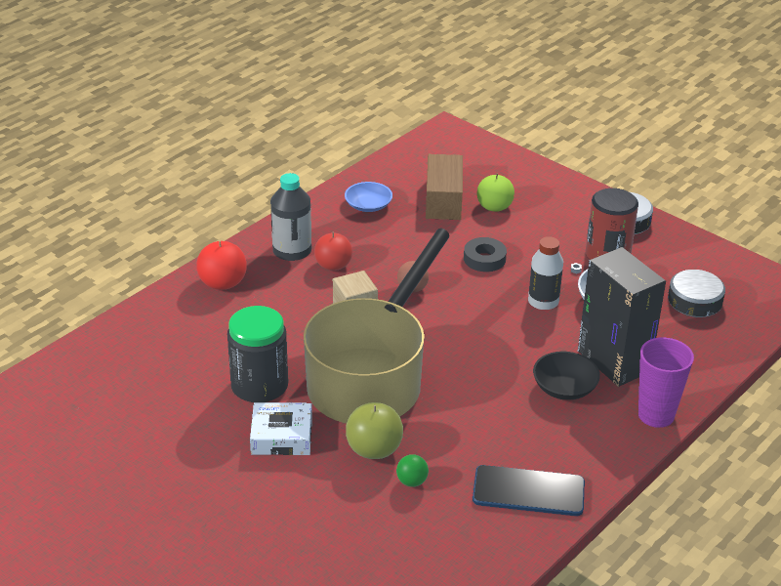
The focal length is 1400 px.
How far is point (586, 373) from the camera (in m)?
2.043
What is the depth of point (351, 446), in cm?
189.5
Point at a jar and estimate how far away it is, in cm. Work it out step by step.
Pixel: (258, 354)
Endpoints: (255, 306), (259, 401)
Size in pixels = √((259 - 255)² + (401 - 306)²) = 95 px
True size ≈ 13.6 cm
Depth = focal length × true size / size in pixels = 1400 × 13.6 / 95 = 200.4 cm
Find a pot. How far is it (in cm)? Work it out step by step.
Pixel: (368, 348)
Endpoints: (320, 311), (423, 331)
Size in pixels = √((423 - 320)² + (331 - 311)²) = 105 px
True size ≈ 15.4 cm
Depth = focal length × true size / size in pixels = 1400 × 15.4 / 105 = 205.3 cm
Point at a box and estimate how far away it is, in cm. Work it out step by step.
Pixel: (619, 313)
Endpoints: (611, 380), (630, 253)
Size in pixels = √((630 - 611)² + (380 - 253)²) = 128 px
True size ≈ 18.9 cm
Depth = focal length × true size / size in pixels = 1400 × 18.9 / 128 = 206.7 cm
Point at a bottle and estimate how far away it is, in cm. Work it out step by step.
Pixel: (546, 274)
Endpoints: (542, 309), (550, 236)
Size in pixels = √((550 - 542)² + (309 - 236)²) = 73 px
True size ≈ 11.9 cm
Depth = focal length × true size / size in pixels = 1400 × 11.9 / 73 = 228.2 cm
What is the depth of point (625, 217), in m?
2.206
